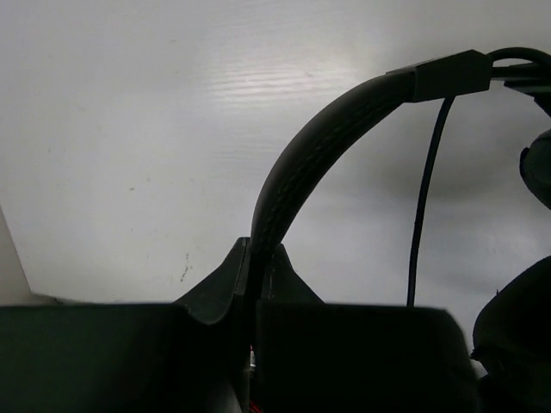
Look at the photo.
Input: Work out how far the surface at (228, 261) is from the camera's viewpoint.
(A) 23.2cm
(B) 5.9cm
(C) 11.7cm
Output: C
Input: If I'm looking through this camera, how far away is the surface at (228, 58)?
(A) 18.7cm
(B) 28.0cm
Output: B
Input: How far away from the viewer does the surface at (114, 137) sit?
(A) 23.4cm
(B) 34.1cm
(C) 16.0cm
Output: B
Input: How far is the surface at (228, 58) to the surface at (541, 244)?
(A) 48.2cm
(B) 28.9cm
(C) 80.5cm
(D) 134.5cm
Output: B
